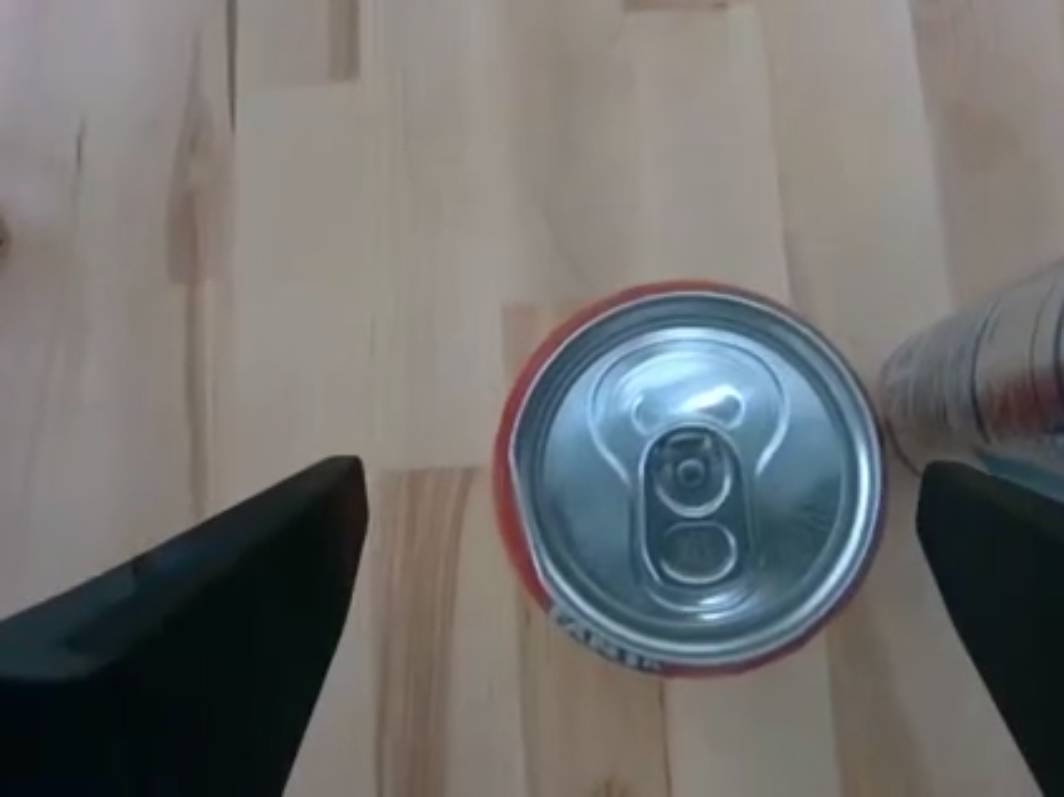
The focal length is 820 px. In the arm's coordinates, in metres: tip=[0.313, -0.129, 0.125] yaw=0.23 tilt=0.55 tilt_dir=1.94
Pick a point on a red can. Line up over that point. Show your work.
Red can: at (690, 476)
Where the gripper would land: (645, 495)
Offset right in the picture ≈ 0.007 m
Offset up in the picture ≈ 0.003 m
Picture right, in the arm's axes = (cos(yaw), sin(yaw)) = (cos(0.23), sin(0.23)) = (0.974, 0.228)
Picture up, in the arm's axes = (-sin(yaw), cos(yaw)) = (-0.228, 0.974)
Move = offset right × picture right + offset up × picture up = 0.007 × (0.974, 0.228) + 0.003 × (-0.228, 0.974) = (0.006, 0.005) m
Goal = tip + move = (0.313, -0.129) + (0.006, 0.005) = (0.319, -0.124) m
Distance to move = √(0.006² + 0.005²) = 0.008 m
Lined up before the move (within 0.02 m)? 0.008 < 0.02, so yes
